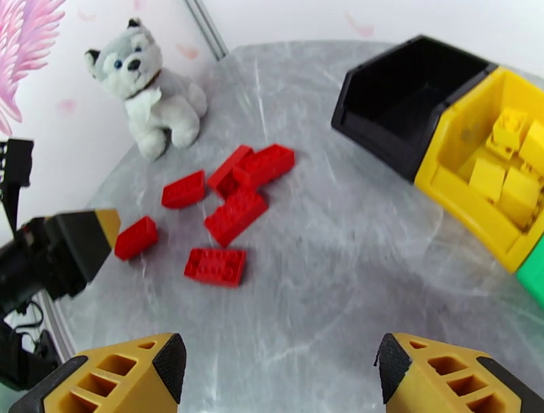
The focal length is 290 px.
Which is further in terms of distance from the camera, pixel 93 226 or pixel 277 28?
pixel 277 28

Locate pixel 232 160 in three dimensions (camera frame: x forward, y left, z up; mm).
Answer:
(322, 53, 54)

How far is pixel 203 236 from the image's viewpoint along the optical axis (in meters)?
0.32

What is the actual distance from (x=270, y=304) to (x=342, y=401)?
107mm

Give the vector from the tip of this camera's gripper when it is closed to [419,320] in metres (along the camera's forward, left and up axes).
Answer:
(0.100, -0.106, -0.038)

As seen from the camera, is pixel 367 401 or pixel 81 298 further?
pixel 81 298

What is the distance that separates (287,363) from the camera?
0.21 meters

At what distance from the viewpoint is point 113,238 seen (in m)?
0.21

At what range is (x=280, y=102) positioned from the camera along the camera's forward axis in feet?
1.37

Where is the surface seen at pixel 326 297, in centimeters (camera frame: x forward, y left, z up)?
(23.0, -3.9, -7.4)

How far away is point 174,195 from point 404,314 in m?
0.29

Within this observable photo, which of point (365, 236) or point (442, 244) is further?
point (365, 236)

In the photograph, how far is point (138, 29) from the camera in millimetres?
323

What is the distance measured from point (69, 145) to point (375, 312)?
2.027 feet

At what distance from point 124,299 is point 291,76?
0.43 metres

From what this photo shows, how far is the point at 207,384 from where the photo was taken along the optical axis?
214 millimetres

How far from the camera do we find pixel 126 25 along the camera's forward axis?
47.2cm

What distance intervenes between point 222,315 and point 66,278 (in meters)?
0.15

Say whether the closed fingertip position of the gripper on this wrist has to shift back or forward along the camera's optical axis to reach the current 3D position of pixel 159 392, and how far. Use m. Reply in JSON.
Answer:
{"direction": "back", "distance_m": 0.027}

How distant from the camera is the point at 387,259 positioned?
9.01 inches

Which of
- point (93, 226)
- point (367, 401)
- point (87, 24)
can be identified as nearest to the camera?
point (367, 401)

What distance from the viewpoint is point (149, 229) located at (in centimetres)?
32.5

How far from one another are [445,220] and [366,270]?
0.09 metres

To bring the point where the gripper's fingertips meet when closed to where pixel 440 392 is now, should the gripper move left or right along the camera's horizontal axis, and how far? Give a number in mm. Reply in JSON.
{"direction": "right", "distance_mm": 39}

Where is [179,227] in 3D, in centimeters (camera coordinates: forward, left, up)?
(33.7, 12.1, -2.3)

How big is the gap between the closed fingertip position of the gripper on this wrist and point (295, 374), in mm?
137

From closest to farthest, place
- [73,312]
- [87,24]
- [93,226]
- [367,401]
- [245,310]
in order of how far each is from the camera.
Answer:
1. [367,401]
2. [93,226]
3. [245,310]
4. [73,312]
5. [87,24]
